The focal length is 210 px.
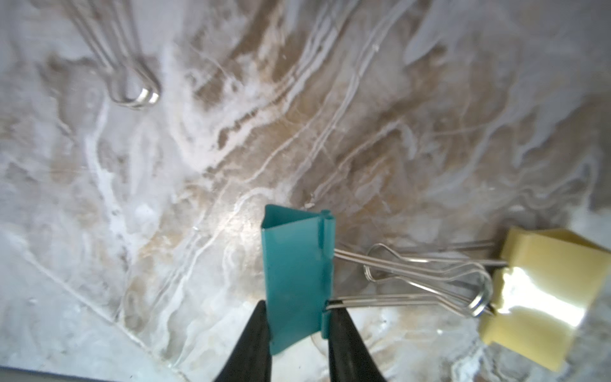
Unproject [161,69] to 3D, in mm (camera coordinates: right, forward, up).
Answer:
(-61, 94, 49)

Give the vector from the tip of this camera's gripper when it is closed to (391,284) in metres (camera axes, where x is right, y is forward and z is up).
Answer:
(0.045, 0.011, 0.007)

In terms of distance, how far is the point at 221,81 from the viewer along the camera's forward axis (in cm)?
9.2

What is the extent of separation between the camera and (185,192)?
0.108m

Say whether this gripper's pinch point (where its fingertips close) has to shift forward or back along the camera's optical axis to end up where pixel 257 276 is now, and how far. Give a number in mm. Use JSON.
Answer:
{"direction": "forward", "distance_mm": 20}

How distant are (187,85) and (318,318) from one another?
0.346 feet

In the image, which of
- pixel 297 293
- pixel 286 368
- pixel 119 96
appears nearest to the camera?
pixel 297 293

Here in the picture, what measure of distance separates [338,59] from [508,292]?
0.112 metres

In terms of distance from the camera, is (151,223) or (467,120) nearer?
(467,120)

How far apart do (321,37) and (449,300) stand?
126 millimetres

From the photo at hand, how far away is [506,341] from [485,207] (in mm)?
55

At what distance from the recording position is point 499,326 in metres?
0.092

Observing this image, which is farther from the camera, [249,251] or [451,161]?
[249,251]

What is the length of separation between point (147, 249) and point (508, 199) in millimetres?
178

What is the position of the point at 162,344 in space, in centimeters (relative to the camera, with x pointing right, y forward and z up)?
(-9.0, 13.8, -9.3)

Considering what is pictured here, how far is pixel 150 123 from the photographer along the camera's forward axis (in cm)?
10.0

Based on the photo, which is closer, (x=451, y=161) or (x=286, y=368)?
(x=451, y=161)

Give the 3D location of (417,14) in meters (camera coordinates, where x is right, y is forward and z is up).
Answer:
(0.042, 0.077, 0.059)

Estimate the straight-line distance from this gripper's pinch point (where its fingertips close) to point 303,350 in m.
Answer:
0.047

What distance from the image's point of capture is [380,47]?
3.20 inches

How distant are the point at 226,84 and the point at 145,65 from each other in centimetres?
3.7

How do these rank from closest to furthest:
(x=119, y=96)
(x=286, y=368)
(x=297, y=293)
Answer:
1. (x=297, y=293)
2. (x=119, y=96)
3. (x=286, y=368)

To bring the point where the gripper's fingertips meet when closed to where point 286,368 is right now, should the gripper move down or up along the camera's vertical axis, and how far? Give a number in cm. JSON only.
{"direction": "down", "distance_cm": 5.1}

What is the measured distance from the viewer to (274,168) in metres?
0.099

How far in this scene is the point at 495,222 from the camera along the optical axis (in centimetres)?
9.3

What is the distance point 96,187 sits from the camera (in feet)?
0.372

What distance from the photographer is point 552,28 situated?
0.242 feet
